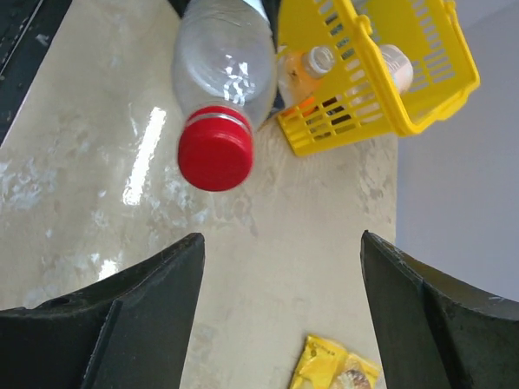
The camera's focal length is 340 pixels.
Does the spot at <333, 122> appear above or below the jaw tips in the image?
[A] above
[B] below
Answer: A
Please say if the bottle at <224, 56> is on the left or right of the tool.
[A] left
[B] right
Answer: A
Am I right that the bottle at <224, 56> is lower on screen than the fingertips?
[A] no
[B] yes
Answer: A
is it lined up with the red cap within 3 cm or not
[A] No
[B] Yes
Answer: A
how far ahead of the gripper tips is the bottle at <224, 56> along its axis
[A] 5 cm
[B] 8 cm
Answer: B
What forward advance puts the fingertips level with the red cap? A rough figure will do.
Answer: 2 cm
